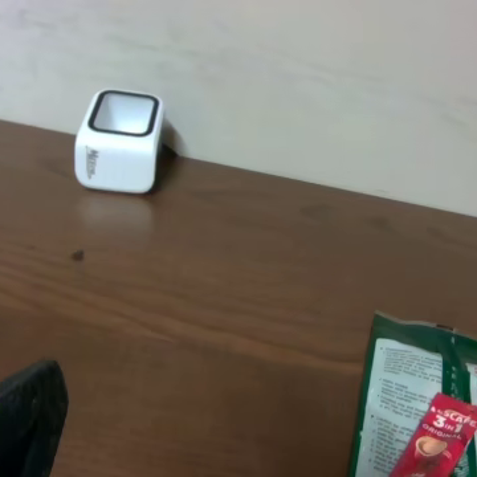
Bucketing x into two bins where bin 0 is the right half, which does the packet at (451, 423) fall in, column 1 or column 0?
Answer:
Column 0
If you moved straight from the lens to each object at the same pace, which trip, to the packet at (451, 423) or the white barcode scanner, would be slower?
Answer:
The white barcode scanner
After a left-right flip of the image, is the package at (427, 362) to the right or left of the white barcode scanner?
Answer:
Left
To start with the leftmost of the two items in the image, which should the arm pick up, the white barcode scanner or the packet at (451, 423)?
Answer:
The white barcode scanner
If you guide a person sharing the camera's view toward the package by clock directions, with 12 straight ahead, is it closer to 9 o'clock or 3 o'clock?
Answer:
3 o'clock
